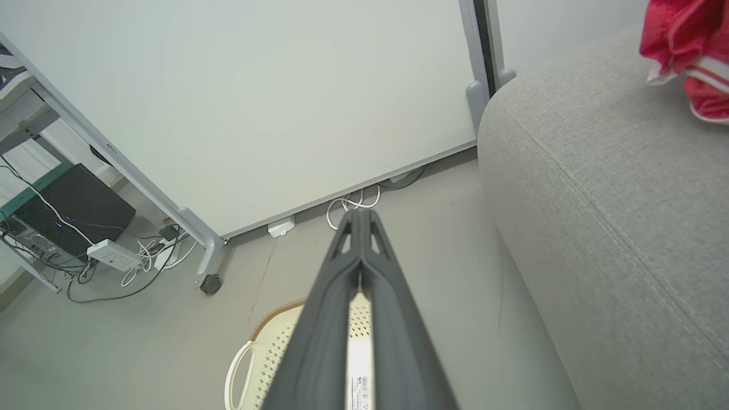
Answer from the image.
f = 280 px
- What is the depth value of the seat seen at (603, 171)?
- 22.7 cm
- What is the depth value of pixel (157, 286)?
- 108.8 cm
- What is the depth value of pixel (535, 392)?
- 40.7 cm
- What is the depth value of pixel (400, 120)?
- 74.1 cm
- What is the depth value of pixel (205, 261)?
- 91.9 cm
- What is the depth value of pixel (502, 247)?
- 60.5 cm
